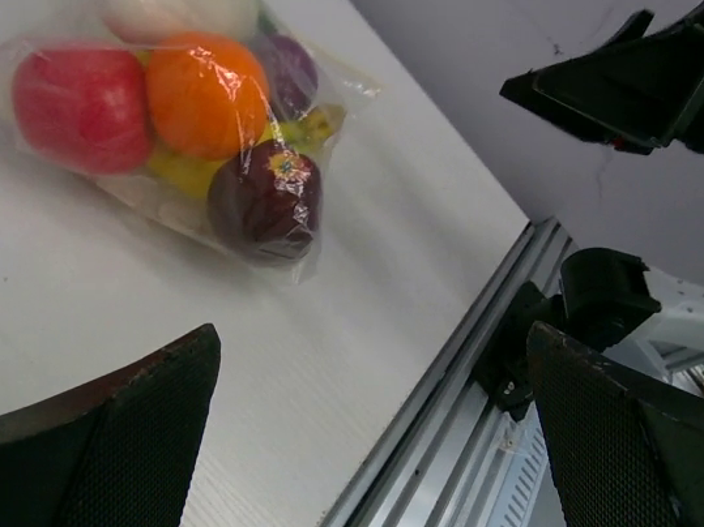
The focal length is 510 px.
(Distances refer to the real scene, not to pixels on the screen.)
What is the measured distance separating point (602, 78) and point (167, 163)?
26.5cm

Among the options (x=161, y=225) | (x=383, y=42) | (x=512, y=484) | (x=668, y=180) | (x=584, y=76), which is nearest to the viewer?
(x=584, y=76)

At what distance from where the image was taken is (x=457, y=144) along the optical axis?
725 mm

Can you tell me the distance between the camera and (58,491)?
3.03 inches

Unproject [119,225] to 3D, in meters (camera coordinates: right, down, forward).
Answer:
(-0.156, -0.026, 0.351)

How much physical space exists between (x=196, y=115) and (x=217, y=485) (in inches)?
8.57

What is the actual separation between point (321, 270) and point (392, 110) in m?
0.31

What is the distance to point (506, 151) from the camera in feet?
2.58

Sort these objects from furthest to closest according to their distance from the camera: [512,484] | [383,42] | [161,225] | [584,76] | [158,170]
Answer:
[383,42], [512,484], [161,225], [158,170], [584,76]

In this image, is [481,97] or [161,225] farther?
[481,97]

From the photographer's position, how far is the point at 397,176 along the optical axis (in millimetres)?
584

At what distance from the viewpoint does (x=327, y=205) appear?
1.593 ft

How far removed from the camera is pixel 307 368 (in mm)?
381

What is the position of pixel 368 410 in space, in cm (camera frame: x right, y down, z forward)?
(1.3, 11.5, 39.5)

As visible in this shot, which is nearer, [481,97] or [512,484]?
[512,484]

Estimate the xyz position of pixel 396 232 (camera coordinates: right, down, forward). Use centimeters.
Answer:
(4.6, -3.2, 52.9)

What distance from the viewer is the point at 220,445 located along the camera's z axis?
31.5cm

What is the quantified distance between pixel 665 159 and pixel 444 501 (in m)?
0.56

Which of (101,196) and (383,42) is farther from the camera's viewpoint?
(383,42)

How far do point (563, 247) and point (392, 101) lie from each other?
1.117ft

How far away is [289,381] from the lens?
1.203 feet

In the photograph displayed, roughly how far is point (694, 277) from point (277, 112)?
0.67m

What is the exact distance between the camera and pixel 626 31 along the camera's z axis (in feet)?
1.23
